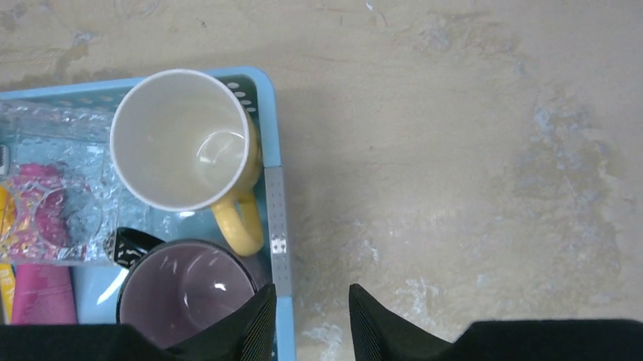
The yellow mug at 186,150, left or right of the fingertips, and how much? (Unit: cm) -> 8.9 cm to the left or so.
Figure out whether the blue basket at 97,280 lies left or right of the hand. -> The blue basket at 97,280? left.
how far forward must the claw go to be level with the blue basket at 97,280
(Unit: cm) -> The blue basket at 97,280 is 9.7 cm ahead.
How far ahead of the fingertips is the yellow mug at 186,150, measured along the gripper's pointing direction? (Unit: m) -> 0.124 m in the pointing direction.
